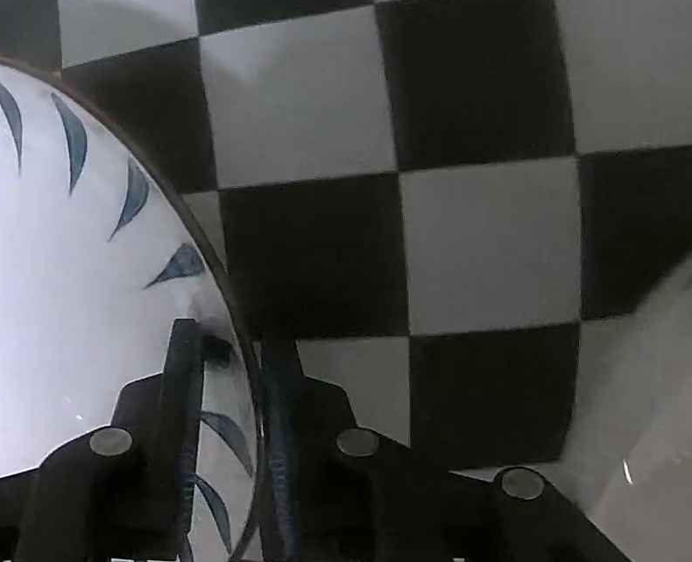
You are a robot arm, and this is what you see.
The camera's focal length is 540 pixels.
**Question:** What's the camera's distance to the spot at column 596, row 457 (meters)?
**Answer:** ~0.119 meters

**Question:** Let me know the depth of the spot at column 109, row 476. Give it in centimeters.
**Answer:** ~6.9 centimeters

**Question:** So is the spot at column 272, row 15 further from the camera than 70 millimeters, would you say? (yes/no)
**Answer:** Yes

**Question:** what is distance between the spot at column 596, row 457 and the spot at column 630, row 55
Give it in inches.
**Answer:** ~3.6 inches

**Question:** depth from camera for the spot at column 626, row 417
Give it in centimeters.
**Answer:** ~11.6 centimeters

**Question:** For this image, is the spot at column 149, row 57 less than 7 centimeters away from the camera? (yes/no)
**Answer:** No

